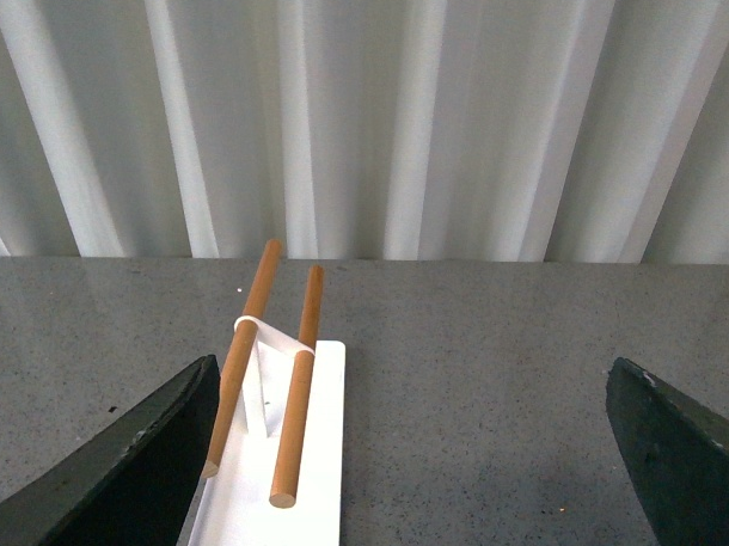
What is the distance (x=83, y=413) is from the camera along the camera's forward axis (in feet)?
1.436

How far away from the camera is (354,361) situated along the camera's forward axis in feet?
1.696

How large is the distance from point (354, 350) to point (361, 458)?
14.1 centimetres

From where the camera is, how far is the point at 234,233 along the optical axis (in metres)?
0.680

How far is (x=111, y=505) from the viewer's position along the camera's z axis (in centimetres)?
6.4

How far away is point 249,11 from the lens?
54.2 cm

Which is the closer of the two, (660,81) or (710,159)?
(660,81)

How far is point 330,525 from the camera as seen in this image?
1.164 ft

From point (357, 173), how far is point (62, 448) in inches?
17.66

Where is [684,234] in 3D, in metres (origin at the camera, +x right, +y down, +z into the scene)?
(0.494, -0.059, 0.729)

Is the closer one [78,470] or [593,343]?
[78,470]

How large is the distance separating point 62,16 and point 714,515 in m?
0.673

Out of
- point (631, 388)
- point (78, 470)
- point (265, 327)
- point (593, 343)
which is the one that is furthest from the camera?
point (593, 343)

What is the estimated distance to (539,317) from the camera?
0.604 metres

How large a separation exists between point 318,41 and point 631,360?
505 millimetres

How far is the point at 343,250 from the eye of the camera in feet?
2.295

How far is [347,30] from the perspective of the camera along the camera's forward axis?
53.7cm

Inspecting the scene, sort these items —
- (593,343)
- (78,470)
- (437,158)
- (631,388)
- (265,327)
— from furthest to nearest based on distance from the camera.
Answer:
(437,158) > (593,343) > (265,327) > (631,388) > (78,470)

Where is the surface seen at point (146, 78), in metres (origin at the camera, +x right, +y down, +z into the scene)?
(-0.266, -0.237, 0.578)

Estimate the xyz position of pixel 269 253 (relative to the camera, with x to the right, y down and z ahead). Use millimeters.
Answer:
(-83, -17, 419)

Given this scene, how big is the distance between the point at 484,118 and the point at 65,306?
0.578m

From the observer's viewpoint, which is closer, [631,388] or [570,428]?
[631,388]

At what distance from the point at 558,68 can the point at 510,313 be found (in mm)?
302
